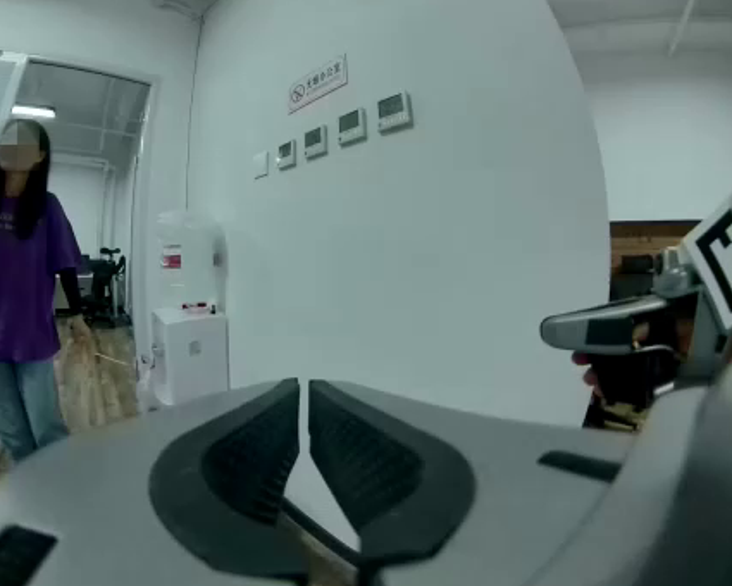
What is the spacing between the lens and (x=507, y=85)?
416 mm

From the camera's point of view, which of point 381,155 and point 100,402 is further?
point 100,402

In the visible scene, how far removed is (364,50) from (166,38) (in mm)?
1860

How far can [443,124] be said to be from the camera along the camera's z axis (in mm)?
502

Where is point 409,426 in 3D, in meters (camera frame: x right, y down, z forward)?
(0.013, 0.037, 0.072)

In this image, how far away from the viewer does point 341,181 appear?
662 millimetres

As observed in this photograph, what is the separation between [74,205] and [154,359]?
170.40 inches

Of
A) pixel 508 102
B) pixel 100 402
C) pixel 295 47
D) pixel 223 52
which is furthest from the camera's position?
pixel 100 402

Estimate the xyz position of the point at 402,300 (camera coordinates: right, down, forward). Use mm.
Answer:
(83, 18, 615)

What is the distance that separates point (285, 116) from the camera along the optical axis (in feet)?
2.464

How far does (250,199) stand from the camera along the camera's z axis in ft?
2.957

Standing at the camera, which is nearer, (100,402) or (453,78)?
(453,78)

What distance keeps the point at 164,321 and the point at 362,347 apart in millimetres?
803

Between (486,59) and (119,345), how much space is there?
12.875 ft

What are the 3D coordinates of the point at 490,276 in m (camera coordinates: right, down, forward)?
(0.241, -0.027, 0.505)

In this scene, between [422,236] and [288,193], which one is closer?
[422,236]

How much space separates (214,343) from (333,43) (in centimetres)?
125.7

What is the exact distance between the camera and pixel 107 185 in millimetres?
2832

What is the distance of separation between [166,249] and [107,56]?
1.533 meters

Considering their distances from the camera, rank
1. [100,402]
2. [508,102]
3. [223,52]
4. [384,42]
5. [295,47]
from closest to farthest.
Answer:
[508,102] → [384,42] → [295,47] → [223,52] → [100,402]

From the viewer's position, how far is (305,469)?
840 millimetres

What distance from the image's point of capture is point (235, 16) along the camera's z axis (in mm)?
872

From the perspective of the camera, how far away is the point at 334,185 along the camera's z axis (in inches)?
26.65
